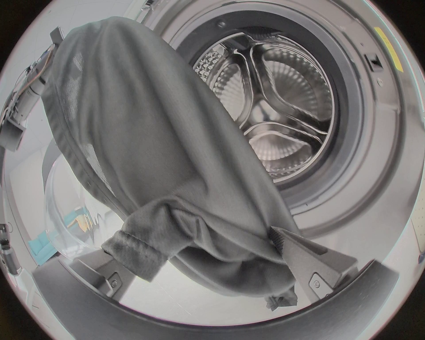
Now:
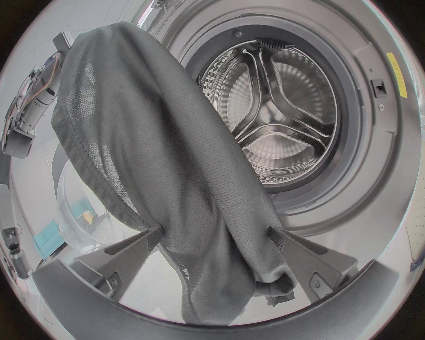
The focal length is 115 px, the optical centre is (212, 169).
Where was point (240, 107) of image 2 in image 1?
[233, 109]
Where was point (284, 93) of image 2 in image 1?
[277, 92]
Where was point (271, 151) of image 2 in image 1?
[266, 153]
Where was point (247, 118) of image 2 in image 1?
[240, 119]
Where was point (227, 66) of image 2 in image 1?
[218, 68]
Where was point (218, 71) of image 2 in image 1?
[210, 73]
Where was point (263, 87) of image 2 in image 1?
[256, 88]
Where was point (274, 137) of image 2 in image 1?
[269, 137]
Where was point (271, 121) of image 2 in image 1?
[265, 120]
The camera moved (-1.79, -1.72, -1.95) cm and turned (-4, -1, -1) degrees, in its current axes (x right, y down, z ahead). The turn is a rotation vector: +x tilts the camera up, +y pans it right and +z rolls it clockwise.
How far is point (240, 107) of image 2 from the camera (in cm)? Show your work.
Match in image 1: (233, 109)
Lens distortion: too large to triangulate
Depth by eye ≈ 41.2 cm
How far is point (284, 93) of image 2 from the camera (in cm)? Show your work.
Match in image 1: (277, 92)
Lens distortion: too large to triangulate
Depth by eye ≈ 29.9 cm
